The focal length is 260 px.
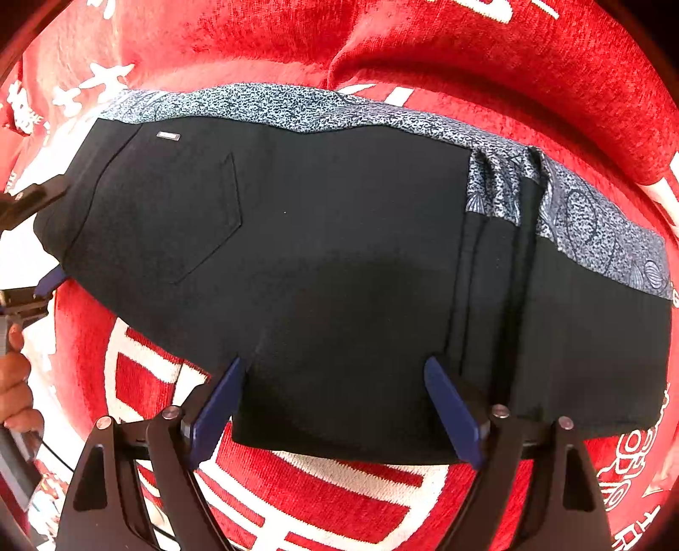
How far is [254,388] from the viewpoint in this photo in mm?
118

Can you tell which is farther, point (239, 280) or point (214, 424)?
point (239, 280)

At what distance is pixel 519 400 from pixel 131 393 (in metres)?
0.24

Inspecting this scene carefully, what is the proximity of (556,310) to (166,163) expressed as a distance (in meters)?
0.24

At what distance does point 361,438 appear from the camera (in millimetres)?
106

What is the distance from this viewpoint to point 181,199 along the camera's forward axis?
0.14 meters

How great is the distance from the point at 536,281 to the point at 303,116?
0.549 ft

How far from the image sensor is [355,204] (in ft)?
0.41

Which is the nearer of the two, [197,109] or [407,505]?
[407,505]

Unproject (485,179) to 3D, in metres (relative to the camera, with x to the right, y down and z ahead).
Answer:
(0.078, -0.056, 0.111)

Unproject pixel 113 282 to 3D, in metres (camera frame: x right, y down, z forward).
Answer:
(-0.153, -0.003, 0.132)

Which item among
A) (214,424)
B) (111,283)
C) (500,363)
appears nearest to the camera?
(214,424)

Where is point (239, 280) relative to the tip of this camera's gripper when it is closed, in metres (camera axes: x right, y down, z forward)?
(-0.053, -0.040, 0.006)

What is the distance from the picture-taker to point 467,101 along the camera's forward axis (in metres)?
0.15

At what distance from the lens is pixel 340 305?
120 millimetres

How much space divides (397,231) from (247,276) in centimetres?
8.0

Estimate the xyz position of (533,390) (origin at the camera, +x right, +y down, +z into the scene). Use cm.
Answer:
(8.7, 4.5, 8.3)

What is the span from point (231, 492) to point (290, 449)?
0.241 feet

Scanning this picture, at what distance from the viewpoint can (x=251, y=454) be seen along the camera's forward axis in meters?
0.13

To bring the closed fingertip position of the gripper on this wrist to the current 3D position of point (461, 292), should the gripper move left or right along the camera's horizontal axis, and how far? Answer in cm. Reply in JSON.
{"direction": "right", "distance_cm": 5.6}

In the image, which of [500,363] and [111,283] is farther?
[111,283]

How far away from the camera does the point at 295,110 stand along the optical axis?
14.6 centimetres

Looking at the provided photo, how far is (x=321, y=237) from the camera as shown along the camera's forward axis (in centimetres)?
12.7

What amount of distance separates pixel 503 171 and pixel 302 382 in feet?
0.48

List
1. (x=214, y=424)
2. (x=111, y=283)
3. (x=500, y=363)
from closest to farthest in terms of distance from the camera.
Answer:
(x=214, y=424) → (x=500, y=363) → (x=111, y=283)

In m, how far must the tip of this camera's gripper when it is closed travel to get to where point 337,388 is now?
0.02

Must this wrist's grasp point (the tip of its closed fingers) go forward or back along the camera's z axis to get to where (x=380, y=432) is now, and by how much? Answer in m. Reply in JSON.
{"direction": "back", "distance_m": 0.024}
